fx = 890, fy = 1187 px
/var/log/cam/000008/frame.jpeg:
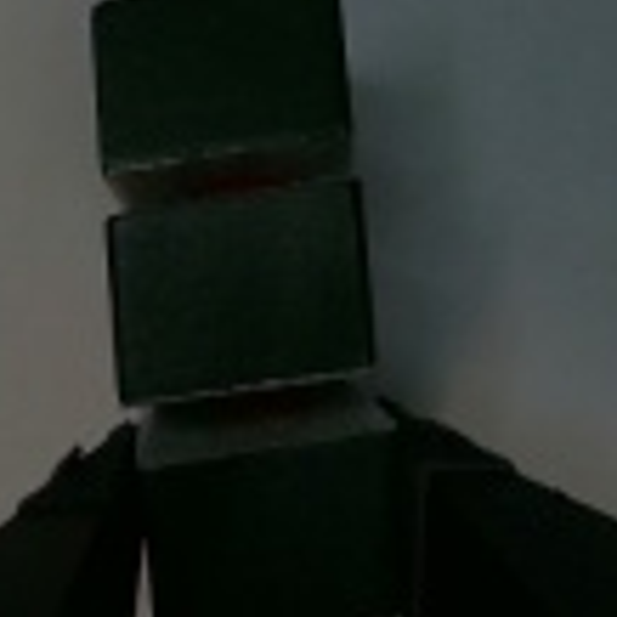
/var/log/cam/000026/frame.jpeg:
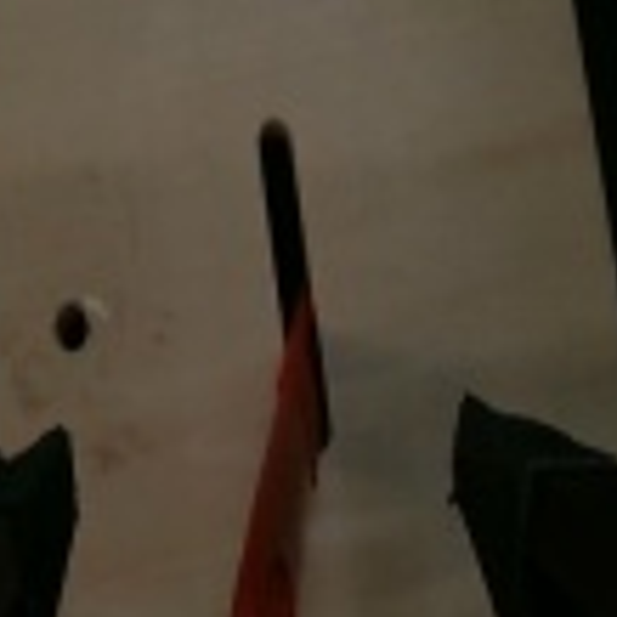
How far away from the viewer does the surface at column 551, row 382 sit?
8.6 in
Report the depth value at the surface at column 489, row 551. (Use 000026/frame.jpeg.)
5.3 in
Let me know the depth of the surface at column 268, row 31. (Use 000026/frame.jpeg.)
8.8 in
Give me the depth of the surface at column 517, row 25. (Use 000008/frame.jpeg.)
6.4 in
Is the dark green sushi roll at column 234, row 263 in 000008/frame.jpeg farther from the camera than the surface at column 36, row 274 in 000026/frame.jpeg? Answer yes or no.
no
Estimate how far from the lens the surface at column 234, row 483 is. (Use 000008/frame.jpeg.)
4.2 in
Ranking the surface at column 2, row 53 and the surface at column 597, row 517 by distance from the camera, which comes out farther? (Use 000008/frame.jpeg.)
the surface at column 2, row 53
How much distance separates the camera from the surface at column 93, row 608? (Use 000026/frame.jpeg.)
8.1 in
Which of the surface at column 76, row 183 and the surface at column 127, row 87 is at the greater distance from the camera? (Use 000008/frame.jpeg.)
the surface at column 76, row 183
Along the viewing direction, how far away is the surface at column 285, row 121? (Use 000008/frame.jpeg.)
4.4 in
